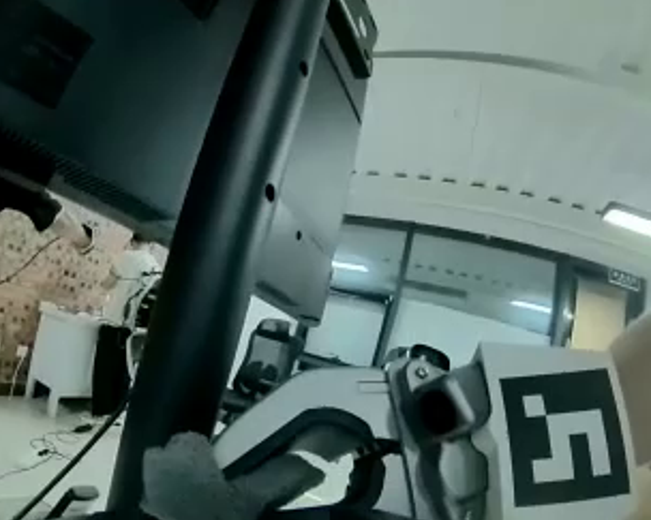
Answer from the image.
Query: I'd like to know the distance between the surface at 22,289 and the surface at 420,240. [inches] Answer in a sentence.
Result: The direct distance between the surface at 22,289 and the surface at 420,240 works out to 154.8 in.
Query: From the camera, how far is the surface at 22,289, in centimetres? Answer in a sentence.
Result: The surface at 22,289 is at a depth of 180.6 cm.
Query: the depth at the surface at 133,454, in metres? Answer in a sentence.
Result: In camera coordinates, the surface at 133,454 has a depth of 0.115 m.
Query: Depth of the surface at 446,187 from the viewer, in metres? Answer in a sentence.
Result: The depth of the surface at 446,187 is 3.457 m.
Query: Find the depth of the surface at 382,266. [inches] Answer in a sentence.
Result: In this image, the depth of the surface at 382,266 is roughly 149.9 in.
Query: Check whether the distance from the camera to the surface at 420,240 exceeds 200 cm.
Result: Yes.
